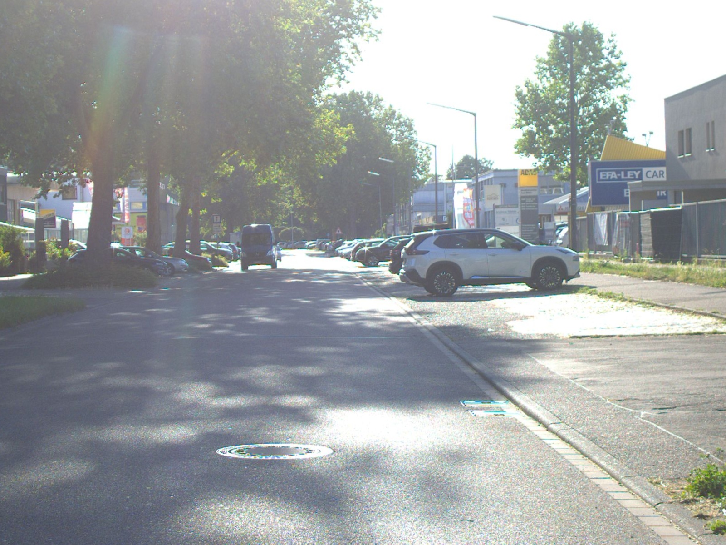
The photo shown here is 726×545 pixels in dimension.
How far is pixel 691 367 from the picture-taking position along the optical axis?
17504mm

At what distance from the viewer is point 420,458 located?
11234mm

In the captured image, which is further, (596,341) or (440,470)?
(596,341)

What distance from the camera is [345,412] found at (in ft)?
47.4

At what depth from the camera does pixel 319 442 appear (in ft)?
39.7

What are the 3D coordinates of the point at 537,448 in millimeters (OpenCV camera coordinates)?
(1334, 1333, 11909)

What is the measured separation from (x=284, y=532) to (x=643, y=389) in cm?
802

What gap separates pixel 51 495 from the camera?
9.56 meters

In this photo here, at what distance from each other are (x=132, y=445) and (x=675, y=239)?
152 feet

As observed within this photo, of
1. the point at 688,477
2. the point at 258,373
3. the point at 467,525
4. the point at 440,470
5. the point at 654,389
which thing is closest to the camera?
the point at 467,525

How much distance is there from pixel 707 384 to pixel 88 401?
627cm

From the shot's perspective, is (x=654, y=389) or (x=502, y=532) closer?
(x=502, y=532)

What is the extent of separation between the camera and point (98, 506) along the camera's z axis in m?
9.13

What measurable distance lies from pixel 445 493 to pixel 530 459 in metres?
1.68

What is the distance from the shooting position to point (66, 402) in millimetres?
15619

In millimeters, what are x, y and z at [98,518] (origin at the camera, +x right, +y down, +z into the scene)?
(-1492, 1377, 8745)

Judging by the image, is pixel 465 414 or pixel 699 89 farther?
pixel 699 89

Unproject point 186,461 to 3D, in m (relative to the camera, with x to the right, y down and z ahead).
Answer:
(-1.26, 1.34, 11.07)

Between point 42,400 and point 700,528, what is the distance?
9.05 m

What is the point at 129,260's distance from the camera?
5764 centimetres

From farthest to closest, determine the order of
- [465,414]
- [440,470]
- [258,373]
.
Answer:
1. [258,373]
2. [465,414]
3. [440,470]

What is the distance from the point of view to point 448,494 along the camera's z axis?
968cm

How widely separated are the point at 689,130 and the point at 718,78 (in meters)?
6.38
